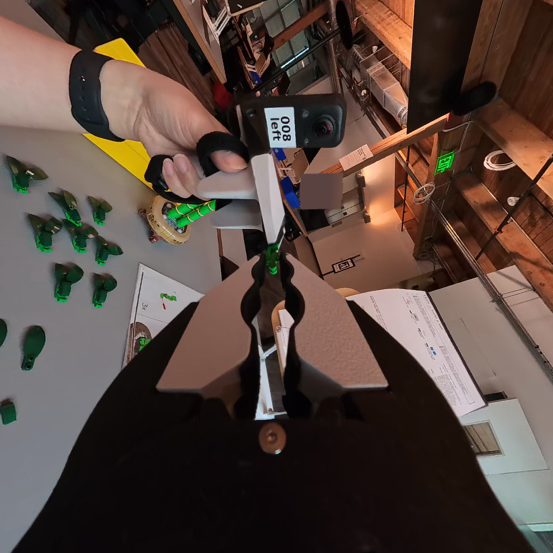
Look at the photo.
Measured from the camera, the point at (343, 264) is 3.44 meters away.
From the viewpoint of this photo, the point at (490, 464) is 3.17 meters away.
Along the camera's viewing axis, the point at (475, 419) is 3.22 meters out.
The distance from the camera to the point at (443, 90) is 2.71 meters.
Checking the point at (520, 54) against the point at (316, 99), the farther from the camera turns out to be the point at (520, 54).
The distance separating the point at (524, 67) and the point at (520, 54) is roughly 0.13 meters.
